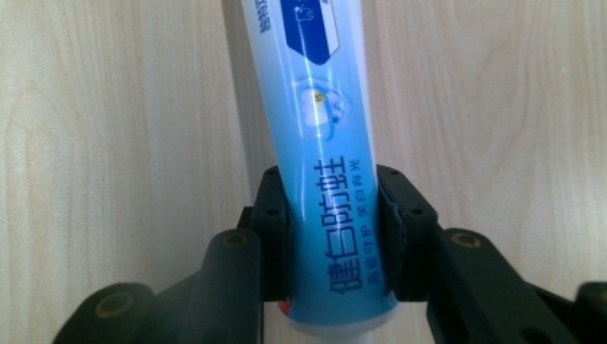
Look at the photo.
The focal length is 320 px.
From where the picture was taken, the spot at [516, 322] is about 4.8 cm away.
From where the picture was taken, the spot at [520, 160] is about 13.2 cm away.
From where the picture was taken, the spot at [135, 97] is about 11.0 cm away.
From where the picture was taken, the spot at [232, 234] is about 7.1 cm away.
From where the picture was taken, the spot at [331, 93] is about 7.7 cm away.
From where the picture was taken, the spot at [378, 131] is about 12.3 cm away.
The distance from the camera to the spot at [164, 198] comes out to 11.1 cm.
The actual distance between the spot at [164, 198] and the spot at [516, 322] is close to 10.4 cm.
